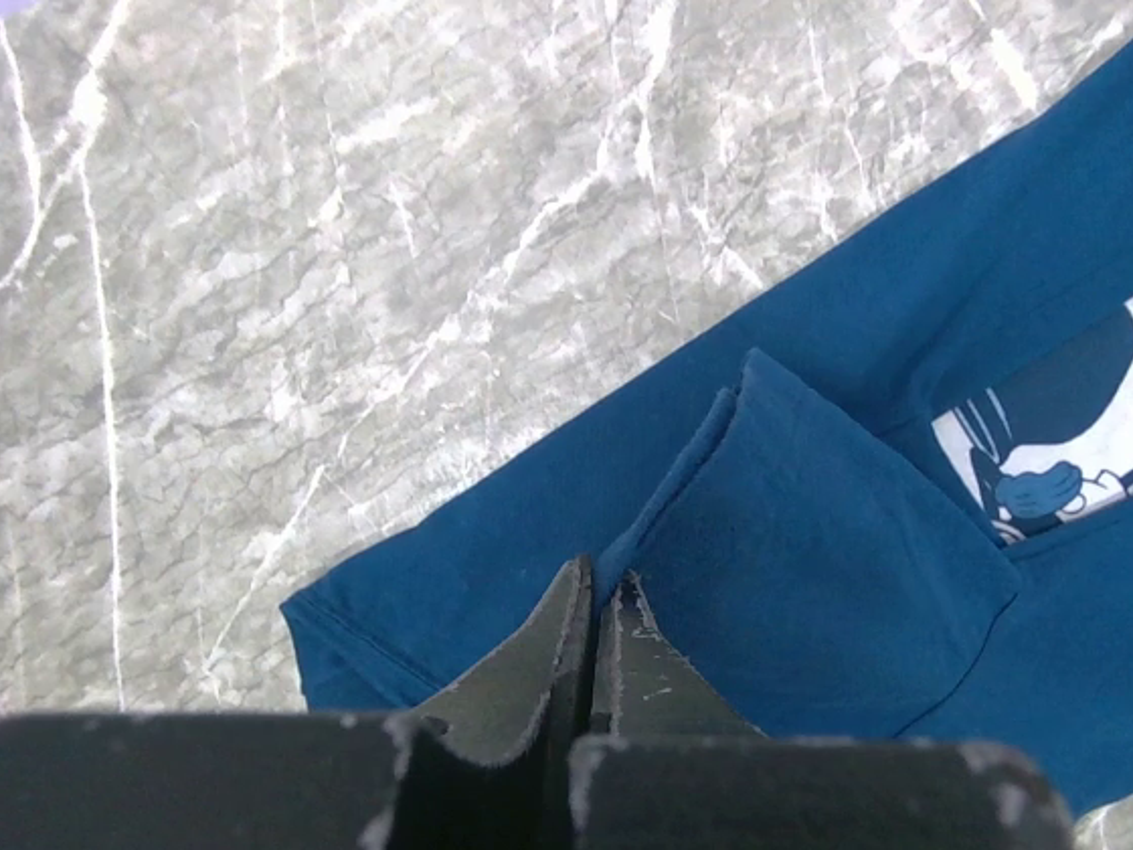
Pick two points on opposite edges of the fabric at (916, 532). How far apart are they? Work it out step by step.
Actual size ≈ 23.1 cm
Edges: (760, 298), (1096, 801)
Apparent size = √((1096 − 760)² + (801 − 298)²) = 605 px
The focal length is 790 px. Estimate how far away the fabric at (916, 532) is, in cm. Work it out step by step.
Depth = focal length × actual size ÷ apparent size = 790 × 23.1 ÷ 605 = 30.2 cm
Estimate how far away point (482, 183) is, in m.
0.302
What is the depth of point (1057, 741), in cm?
29.4
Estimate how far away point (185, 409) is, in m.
0.307
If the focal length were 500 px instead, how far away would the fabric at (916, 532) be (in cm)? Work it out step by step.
Depth = focal length × actual size ÷ apparent size = 500 × 23.1 ÷ 605 = 19.1 cm
